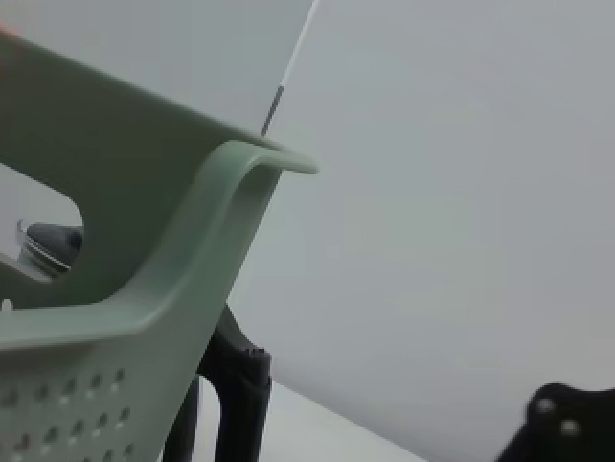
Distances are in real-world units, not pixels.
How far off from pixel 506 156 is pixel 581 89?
0.219ft

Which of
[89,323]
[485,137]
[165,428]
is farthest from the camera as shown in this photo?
[485,137]

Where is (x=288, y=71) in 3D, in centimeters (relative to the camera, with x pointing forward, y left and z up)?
(88.7, 1.4, 12.1)

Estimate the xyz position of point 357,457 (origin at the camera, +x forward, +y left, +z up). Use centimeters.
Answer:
(77.3, -3.2, -14.8)

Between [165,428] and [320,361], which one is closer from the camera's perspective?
[165,428]

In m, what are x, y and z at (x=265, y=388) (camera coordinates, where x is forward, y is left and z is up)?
(0.448, 0.016, -0.060)

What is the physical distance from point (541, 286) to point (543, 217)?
0.158 feet

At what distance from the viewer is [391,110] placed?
2.833ft

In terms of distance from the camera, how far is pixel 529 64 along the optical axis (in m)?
0.83

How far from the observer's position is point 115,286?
0.32 m

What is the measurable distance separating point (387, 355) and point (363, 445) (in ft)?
0.27

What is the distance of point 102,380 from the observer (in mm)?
232

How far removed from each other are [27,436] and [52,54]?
0.511ft

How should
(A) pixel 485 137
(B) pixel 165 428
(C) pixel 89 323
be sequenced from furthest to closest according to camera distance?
(A) pixel 485 137 > (B) pixel 165 428 > (C) pixel 89 323

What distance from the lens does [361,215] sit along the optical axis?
872mm

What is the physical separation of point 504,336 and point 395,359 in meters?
0.08

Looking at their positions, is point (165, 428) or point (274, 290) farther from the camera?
point (274, 290)

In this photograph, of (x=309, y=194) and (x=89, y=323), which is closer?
(x=89, y=323)

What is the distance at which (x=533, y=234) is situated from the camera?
2.733 feet

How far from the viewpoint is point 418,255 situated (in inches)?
33.80

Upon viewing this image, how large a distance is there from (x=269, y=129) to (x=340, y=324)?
0.16 metres

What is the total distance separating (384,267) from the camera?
0.87m

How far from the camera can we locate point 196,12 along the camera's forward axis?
74.0cm
